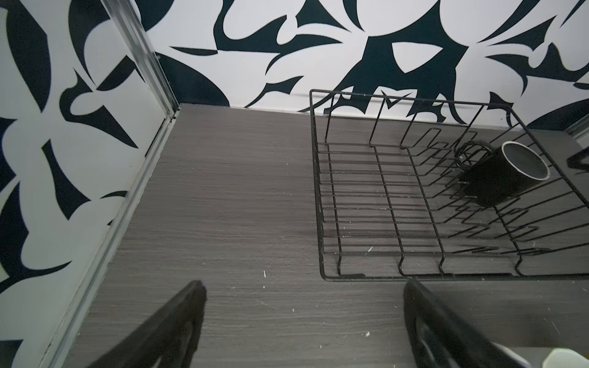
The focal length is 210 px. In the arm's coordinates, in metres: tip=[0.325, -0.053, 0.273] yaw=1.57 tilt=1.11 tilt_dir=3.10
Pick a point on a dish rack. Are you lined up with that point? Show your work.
Dish rack: at (402, 226)
Spot straight below the gripper: (285, 324)
Error right in the image ≈ 0.218 m
Error up in the image ≈ 0.147 m
Image right, in the arm's axes = (cos(yaw), sin(yaw)) = (cos(1.57), sin(1.57)) = (0.001, 1.000)
Image up, in the arm's axes = (-sin(yaw), cos(yaw)) = (-1.000, 0.001)
Move = error right × image right + error up × image up = 0.218 × (0.001, 1.000) + 0.147 × (-1.000, 0.001) = (-0.147, 0.218) m
New position = tip + move = (0.325, -0.053) + (-0.147, 0.218) = (0.178, 0.165) m
Distance to move = √((-0.147)² + 0.218²) = 0.263 m
Lined up (within 0.02 m)? 0.263 ≥ 0.02, so no
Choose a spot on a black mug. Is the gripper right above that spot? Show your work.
Black mug: at (512, 167)
Spot straight below the gripper: (285, 324)
Error right in the image ≈ 0.368 m
Error up in the image ≈ 0.199 m
Image right, in the arm's axes = (cos(yaw), sin(yaw)) = (cos(1.57), sin(1.57)) = (0.001, 1.000)
Image up, in the arm's axes = (-sin(yaw), cos(yaw)) = (-1.000, 0.001)
Move = error right × image right + error up × image up = 0.368 × (0.001, 1.000) + 0.199 × (-1.000, 0.001) = (-0.199, 0.368) m
New position = tip + move = (0.325, -0.053) + (-0.199, 0.368) = (0.126, 0.315) m
Distance to move = √((-0.199)² + 0.368²) = 0.418 m
Lined up (within 0.02 m)? 0.418 ≥ 0.02, so no
